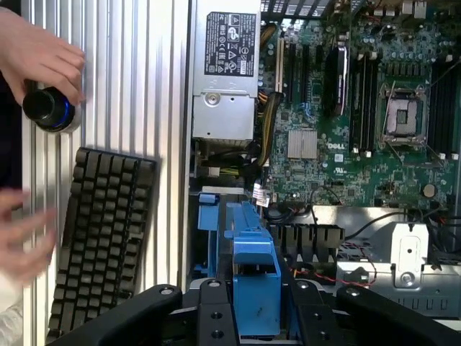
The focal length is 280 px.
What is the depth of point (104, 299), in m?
0.436
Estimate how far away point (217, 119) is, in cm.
29.4
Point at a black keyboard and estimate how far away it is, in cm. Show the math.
Position in the image: (111, 190)
Edge pixels: (62, 244), (139, 257)
Size in pixels = √((139 − 62)² + (257 − 244)²) = 78 px
Real size ≈ 12.0 cm
Depth = focal length × real size ÷ size in pixels = 280 × 12.0 ÷ 78 = 43.1 cm
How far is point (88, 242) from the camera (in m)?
0.434
